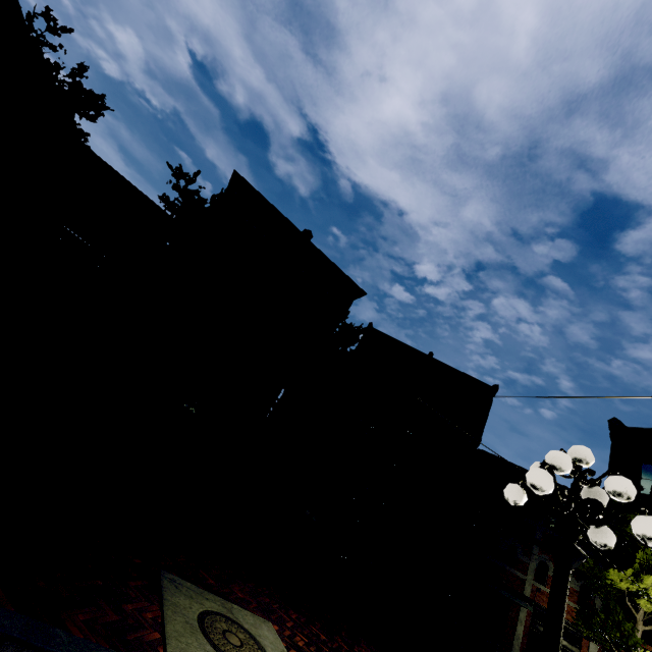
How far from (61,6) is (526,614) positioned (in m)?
118

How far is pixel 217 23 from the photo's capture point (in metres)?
79.3

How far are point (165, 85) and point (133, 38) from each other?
1009 cm

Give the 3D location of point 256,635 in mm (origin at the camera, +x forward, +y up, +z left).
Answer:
(4547, -4312, 973)

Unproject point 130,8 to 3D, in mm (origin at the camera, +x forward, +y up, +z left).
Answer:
(73438, 71487, 43948)

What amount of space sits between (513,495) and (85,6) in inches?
4396

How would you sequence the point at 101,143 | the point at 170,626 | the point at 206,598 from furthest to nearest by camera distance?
the point at 101,143 → the point at 206,598 → the point at 170,626

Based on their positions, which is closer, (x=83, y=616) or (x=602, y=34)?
(x=83, y=616)

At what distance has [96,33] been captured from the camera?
2852 inches

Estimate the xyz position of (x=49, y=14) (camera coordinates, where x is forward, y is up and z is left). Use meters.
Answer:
(10.70, 10.21, 9.07)

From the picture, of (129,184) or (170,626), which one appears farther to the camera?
(129,184)

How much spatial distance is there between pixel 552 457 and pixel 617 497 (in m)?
0.62

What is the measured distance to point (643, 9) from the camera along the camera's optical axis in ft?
250

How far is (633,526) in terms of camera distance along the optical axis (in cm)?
301

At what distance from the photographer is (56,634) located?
2.40 meters

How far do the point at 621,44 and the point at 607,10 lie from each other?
841 centimetres

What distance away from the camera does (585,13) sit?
79.2 metres

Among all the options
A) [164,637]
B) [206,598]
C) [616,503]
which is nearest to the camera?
[164,637]

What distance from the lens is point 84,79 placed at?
73375 mm

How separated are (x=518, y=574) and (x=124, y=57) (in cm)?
11082

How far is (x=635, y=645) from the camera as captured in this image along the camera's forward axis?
13117mm

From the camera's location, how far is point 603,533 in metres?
3.60

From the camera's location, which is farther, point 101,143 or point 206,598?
point 101,143
